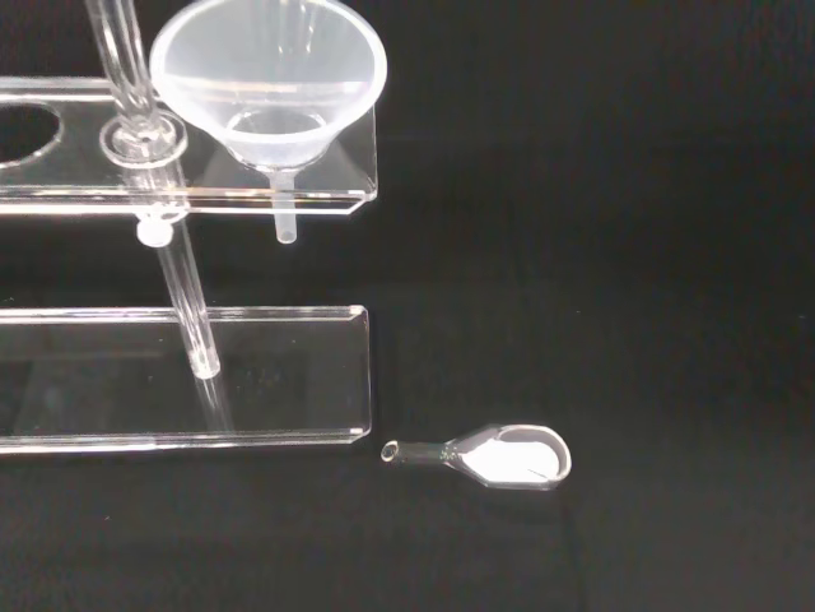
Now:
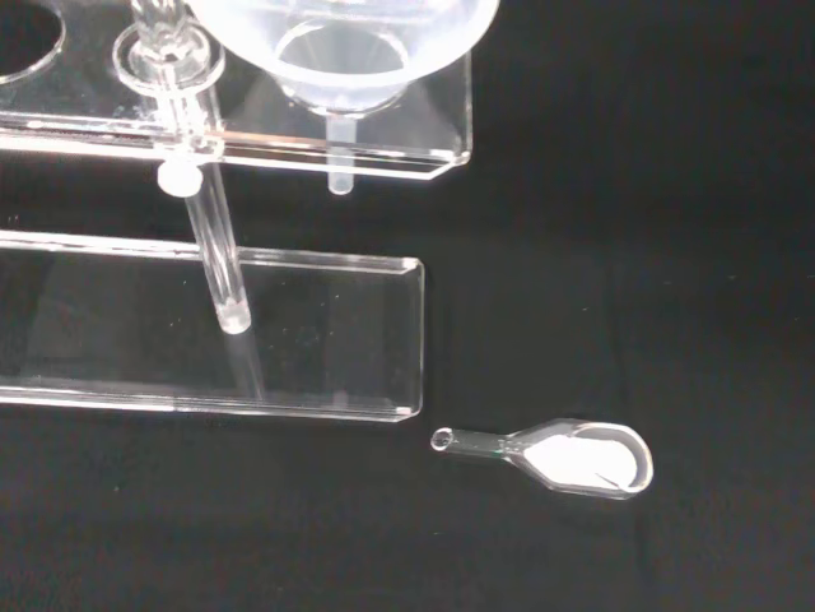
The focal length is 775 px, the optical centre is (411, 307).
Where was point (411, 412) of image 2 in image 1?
[363, 432]
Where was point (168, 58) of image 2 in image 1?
[144, 139]
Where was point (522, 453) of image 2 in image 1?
[459, 457]
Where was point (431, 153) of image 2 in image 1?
[349, 193]
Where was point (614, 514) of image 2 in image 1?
[541, 504]
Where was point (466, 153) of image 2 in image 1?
[374, 192]
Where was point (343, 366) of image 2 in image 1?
[302, 399]
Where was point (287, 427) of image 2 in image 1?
[255, 454]
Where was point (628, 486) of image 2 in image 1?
[553, 477]
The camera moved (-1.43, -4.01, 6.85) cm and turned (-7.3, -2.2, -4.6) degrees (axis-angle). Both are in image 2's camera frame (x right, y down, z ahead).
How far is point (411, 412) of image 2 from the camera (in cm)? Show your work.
Match in image 1: (363, 432)
Lens distortion: small
With the camera's turn undone = (363, 432) rotated by (7.3, 2.2, 4.6) degrees = (387, 329)
Disparity in y = 329 − 412 = -83 px
Pixels from centre = 329 − 307 = 22 px
Depth = (focal length × move down − pixels from centre × move ahead) ÷ disparity = (775 × (-4.01) − 22 × 6.85) ÷ (-83) = (-3107.75 − 150.7) ÷ (-83) = -3258.45 ÷ (-83) = 39.3 cm
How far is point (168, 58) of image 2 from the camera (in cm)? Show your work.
Match in image 1: (144, 139)
Lens distortion: small
With the camera's turn undone = (144, 139) rotated by (7.3, 2.2, 4.6) degrees = (186, 14)
Disparity in y = 14 − 58 = -44 px
Pixels from centre = 14 − 307 = -293 px
Depth = (focal length × move down − pixels from centre × move ahead) ÷ disparity = (775 × (-4.01) − (-293) × 6.85) ÷ (-44) = (-3107.75 − (-2007.05)) ÷ (-44) = -1100.7 ÷ (-44) = 25.0 cm
